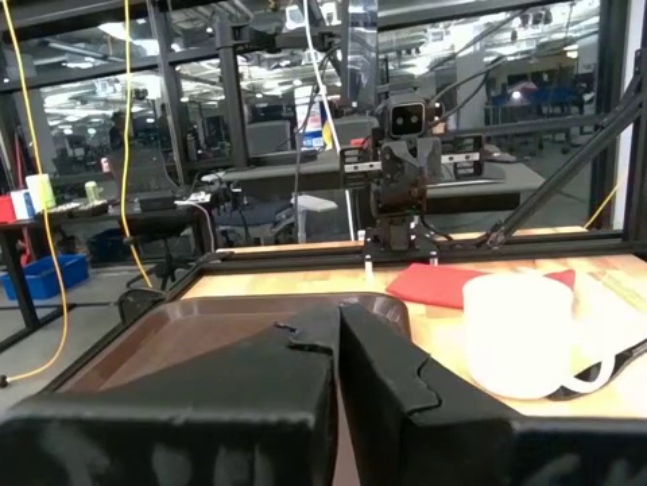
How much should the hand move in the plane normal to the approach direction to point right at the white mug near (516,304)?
right by 7.4 inches, down by 4.6 inches

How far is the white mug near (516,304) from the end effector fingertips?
12.7 inches

